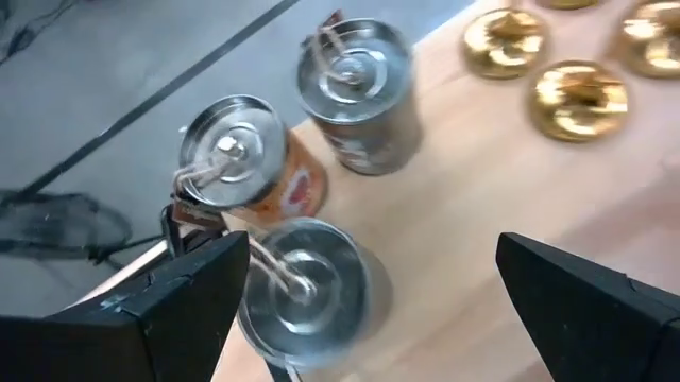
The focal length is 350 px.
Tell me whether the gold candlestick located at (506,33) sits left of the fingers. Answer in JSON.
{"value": false}

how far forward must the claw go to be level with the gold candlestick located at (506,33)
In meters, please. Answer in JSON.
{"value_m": 0.197}

